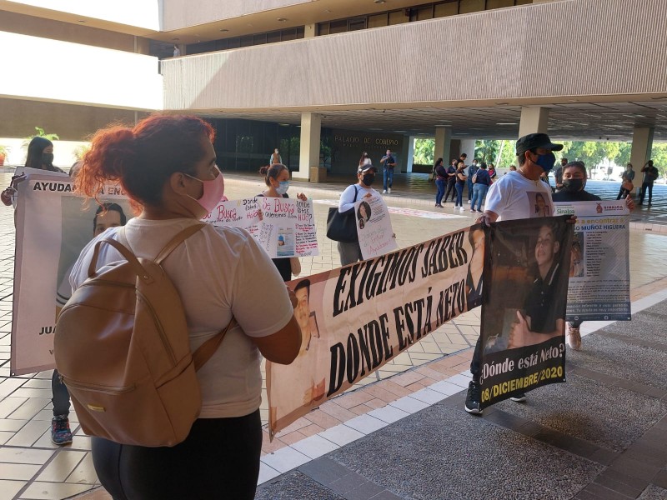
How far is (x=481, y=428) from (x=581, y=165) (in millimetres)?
2814

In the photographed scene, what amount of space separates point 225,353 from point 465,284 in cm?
264

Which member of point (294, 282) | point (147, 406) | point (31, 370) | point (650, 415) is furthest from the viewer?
point (650, 415)

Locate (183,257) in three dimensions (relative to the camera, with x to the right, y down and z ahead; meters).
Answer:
(-0.40, 0.02, 1.47)

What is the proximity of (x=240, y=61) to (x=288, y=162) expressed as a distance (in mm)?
15213

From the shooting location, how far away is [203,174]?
5.23ft

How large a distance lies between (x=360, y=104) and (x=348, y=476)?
20.8m

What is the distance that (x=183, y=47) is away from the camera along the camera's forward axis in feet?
111

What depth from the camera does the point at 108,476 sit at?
1606 mm

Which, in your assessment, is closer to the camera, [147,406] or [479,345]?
[147,406]

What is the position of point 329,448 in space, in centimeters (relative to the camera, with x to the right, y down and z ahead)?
(-2, 123, 339)

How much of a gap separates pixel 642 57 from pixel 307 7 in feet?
47.3

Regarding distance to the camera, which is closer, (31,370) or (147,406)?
(147,406)

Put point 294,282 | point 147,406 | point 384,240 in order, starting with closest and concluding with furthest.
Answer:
point 147,406, point 294,282, point 384,240

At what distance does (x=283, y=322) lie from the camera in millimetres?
1583

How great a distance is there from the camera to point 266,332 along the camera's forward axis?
1.57 metres

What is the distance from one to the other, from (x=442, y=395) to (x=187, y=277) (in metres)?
3.26

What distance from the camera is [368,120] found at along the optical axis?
30641 mm

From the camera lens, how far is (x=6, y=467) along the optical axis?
3.03m

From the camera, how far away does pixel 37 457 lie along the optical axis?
317 centimetres

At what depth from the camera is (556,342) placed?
4.16 m

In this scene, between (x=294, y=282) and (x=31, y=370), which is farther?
(x=31, y=370)

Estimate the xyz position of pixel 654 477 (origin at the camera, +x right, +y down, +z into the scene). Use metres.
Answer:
(1.91, 1.35, 3.26)
